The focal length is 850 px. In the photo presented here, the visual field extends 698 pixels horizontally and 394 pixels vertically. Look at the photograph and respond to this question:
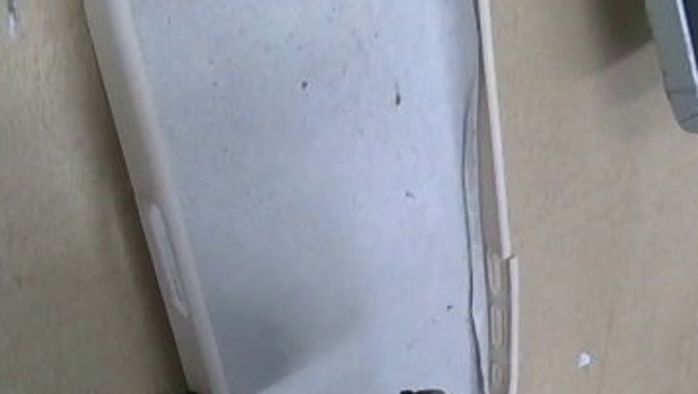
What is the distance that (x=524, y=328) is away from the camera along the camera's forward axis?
0.703ft

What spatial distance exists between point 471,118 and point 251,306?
0.208 ft

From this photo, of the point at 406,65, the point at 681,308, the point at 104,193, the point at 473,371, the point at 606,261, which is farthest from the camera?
the point at 681,308

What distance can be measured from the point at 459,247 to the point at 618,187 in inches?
2.49

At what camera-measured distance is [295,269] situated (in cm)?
16.1

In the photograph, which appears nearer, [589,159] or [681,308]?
[589,159]

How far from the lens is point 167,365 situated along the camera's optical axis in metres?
0.149

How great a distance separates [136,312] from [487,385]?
0.097 m

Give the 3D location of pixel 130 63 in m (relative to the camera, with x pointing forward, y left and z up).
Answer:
(0.128, 0.033, 0.020)

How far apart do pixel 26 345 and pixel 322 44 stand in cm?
7.2

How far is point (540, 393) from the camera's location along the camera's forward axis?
226mm

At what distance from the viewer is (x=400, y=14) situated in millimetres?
164

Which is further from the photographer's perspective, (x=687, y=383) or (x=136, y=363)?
(x=687, y=383)

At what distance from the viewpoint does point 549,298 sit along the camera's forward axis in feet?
0.718

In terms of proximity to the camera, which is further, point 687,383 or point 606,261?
point 687,383

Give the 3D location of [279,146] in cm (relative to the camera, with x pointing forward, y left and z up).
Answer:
(15.3, 1.3, 0.9)

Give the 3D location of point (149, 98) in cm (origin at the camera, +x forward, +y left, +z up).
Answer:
(13.1, 3.1, 1.5)

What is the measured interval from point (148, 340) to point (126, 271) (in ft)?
0.045

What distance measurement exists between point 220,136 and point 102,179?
0.071 feet

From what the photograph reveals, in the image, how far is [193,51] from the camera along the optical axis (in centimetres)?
13.9

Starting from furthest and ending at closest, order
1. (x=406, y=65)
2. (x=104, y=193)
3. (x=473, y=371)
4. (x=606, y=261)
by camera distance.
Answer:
(x=606, y=261)
(x=473, y=371)
(x=406, y=65)
(x=104, y=193)

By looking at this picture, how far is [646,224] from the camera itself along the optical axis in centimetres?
24.1

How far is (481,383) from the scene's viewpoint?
20.4cm
